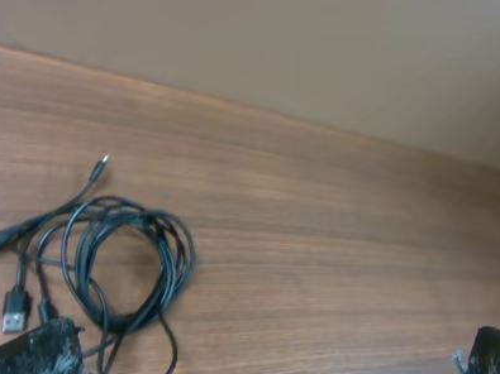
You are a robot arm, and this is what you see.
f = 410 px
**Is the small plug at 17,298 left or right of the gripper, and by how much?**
7.3 in left

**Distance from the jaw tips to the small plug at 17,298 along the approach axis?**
Around 6.1 in

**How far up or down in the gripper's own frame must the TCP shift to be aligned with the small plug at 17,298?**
4.7 in down

